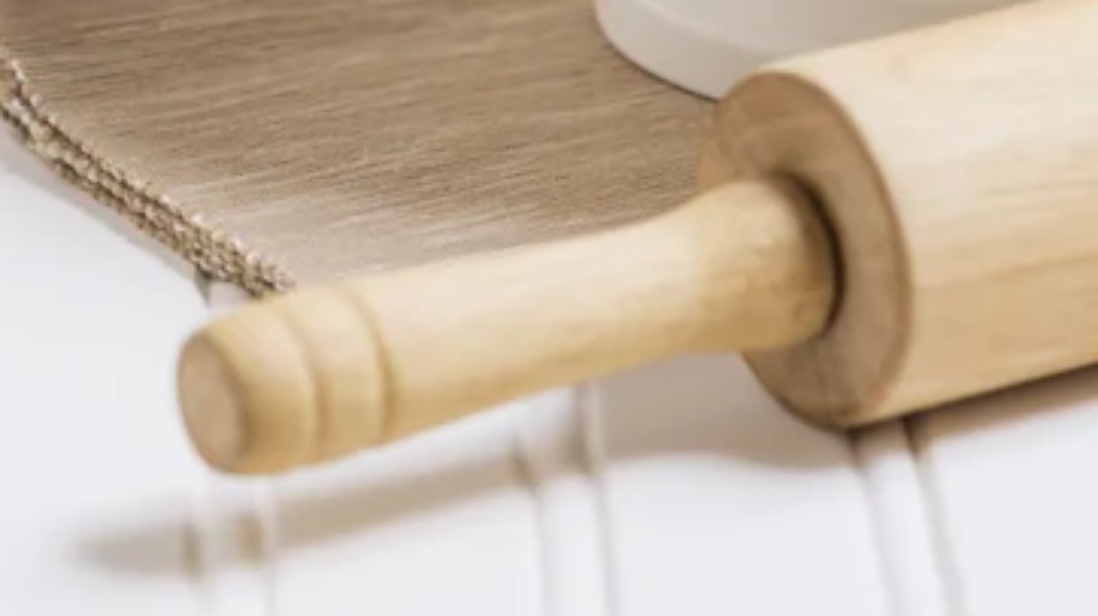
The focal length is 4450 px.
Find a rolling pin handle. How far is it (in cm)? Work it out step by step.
Position in the image: (501, 326)
Endpoints: (180, 405), (829, 247)
Size in pixels = √((829 - 180)² + (405 - 247)²) = 668 px
Real size ≈ 8.6 cm
Depth = focal length × real size / size in pixels = 4450 × 8.6 / 668 = 57.3 cm
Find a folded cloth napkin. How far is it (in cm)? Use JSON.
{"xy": [344, 101], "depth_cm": 68.8}
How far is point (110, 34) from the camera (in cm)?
70.7
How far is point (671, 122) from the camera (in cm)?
68.4
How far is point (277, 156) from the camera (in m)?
0.670
